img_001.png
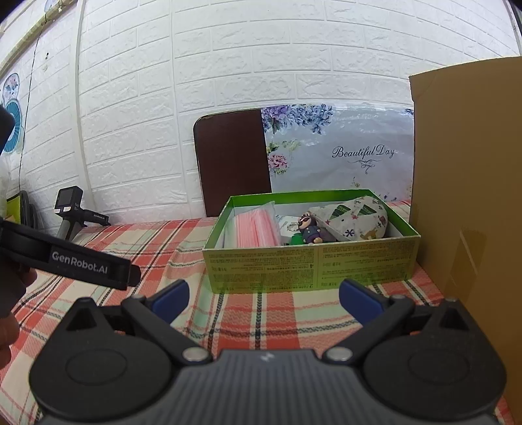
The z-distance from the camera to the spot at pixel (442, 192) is 24.0 cm.
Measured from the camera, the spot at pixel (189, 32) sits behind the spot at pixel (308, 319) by 18.8 cm.
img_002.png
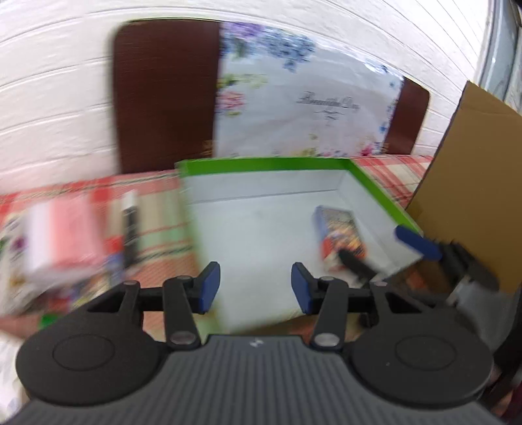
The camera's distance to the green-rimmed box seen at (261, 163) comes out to 32.2 cm.
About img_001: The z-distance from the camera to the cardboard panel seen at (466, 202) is 19.2 cm.
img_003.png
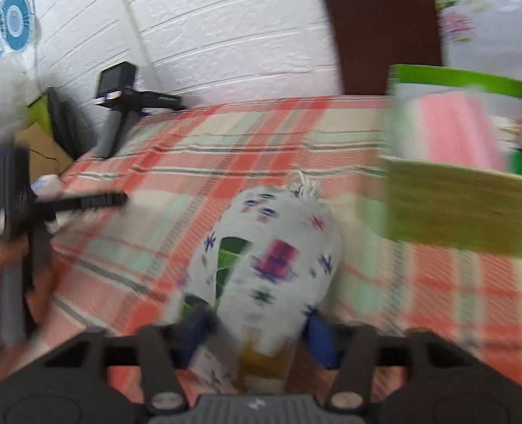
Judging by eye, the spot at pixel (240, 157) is 37.4 cm from the camera.
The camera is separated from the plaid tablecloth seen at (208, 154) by 40.1 cm.
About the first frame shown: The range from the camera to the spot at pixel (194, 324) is 25.3 cm.
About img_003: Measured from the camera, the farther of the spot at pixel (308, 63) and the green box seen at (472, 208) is the spot at pixel (308, 63).
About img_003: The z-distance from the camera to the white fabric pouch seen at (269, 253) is 13.2 cm.
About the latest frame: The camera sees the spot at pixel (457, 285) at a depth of 17.2 cm.
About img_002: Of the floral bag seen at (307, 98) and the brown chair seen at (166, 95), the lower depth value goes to the brown chair.
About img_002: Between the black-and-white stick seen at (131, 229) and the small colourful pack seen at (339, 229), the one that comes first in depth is the black-and-white stick.
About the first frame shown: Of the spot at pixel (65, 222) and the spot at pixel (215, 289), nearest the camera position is the spot at pixel (215, 289).
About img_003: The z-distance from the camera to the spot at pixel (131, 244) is 29.3 cm.
